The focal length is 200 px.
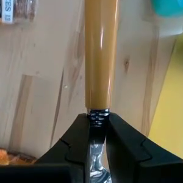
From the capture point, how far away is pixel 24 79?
212 millimetres

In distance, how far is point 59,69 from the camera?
9.01 inches

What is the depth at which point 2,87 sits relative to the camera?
20.2 centimetres

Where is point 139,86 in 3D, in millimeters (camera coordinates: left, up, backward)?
(-66, 7, -275)

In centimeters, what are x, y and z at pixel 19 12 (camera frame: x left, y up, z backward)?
(6.9, 7.5, -18.4)

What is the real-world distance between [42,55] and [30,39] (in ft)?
0.070

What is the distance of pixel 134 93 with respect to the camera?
271 millimetres

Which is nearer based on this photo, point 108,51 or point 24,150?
point 108,51

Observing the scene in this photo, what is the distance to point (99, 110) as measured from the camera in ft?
0.321

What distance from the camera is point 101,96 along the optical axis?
9.8cm

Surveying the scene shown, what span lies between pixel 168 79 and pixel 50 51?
0.174 meters

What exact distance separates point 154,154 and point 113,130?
2.5 centimetres

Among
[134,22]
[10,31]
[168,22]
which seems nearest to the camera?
[10,31]

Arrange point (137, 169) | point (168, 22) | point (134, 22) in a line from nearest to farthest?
point (137, 169), point (134, 22), point (168, 22)

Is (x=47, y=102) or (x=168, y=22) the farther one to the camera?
(x=168, y=22)

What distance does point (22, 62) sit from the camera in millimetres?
212

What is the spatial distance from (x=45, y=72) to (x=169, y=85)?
178mm

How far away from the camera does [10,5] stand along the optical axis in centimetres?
17.4

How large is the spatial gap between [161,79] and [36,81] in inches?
6.98

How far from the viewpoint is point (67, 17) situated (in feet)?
0.775

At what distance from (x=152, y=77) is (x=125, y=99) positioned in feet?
0.180

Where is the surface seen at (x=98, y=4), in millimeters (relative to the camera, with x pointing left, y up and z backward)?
(-3, 41, -93)
